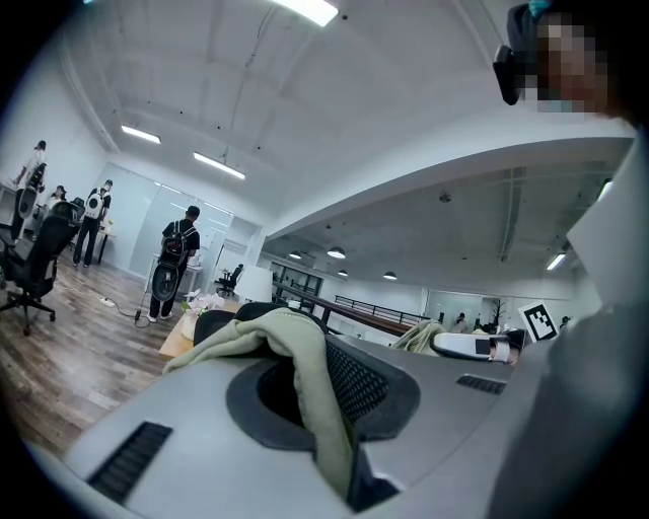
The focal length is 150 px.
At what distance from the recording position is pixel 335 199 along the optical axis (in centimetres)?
193.1

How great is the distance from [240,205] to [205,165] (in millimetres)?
1533

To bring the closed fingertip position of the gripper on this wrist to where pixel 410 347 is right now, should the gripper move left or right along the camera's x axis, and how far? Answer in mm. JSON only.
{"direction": "right", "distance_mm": 127}

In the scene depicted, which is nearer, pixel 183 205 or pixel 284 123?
pixel 284 123

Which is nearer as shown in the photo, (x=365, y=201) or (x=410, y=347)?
(x=410, y=347)

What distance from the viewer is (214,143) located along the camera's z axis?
2780mm

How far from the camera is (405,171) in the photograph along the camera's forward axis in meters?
1.12

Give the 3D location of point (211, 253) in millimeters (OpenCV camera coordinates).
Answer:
(-2871, -162, 3508)

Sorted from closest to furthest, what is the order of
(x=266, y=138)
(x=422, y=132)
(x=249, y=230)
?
1. (x=422, y=132)
2. (x=266, y=138)
3. (x=249, y=230)

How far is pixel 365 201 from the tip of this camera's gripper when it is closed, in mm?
1739

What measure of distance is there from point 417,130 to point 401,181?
2.737 feet

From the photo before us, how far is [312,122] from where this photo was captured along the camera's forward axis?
2.12 metres

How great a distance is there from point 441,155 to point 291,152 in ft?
9.88

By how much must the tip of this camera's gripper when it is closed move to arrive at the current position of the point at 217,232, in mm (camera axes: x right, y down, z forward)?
(-2766, -786, 3481)

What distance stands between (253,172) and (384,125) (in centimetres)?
352.7

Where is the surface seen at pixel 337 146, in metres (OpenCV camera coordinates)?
(0.303, -2.158, 2.501)

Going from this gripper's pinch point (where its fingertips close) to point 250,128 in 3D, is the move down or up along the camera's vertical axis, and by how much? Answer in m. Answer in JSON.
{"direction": "up", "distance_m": 2.775}

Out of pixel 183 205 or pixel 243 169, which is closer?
pixel 183 205

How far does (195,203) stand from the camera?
3204mm

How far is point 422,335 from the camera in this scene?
0.587 ft

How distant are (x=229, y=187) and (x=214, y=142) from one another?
4.151 ft

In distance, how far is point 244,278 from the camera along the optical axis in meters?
0.78

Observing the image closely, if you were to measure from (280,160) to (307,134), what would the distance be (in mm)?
1097

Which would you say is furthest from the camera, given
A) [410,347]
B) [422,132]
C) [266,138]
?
[266,138]

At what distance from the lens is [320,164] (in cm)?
304.8

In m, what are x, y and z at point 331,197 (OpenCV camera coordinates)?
(0.140, -0.899, 2.081)

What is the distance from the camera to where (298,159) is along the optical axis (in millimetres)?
3072
